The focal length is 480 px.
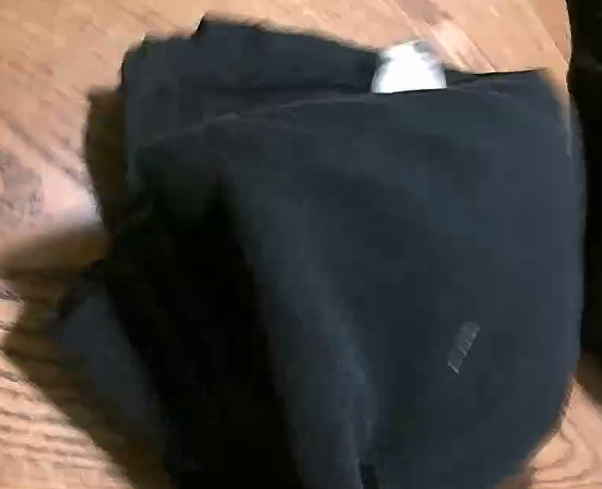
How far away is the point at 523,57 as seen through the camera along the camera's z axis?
1.014 feet

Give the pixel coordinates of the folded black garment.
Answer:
(367, 290)

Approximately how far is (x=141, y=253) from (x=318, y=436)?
0.064m

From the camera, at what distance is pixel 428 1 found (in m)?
0.241

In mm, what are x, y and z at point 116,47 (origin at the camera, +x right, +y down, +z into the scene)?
(-57, -64, 135)

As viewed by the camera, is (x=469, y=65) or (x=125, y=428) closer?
(x=125, y=428)

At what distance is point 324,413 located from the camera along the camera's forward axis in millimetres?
104

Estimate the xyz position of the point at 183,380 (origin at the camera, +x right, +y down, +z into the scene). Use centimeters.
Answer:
(-3.1, 3.4, 11.9)

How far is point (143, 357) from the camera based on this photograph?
0.120 meters

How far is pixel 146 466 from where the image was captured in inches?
5.04

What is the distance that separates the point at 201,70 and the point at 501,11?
10.20 inches

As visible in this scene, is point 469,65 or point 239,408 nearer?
point 239,408

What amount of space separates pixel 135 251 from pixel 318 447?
0.220 feet

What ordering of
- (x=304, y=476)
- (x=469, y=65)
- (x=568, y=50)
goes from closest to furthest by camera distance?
(x=304, y=476), (x=469, y=65), (x=568, y=50)

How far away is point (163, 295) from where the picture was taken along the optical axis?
12.0 centimetres

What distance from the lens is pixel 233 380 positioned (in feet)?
0.391

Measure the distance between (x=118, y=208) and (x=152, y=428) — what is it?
0.063 m

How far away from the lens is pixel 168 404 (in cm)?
12.2
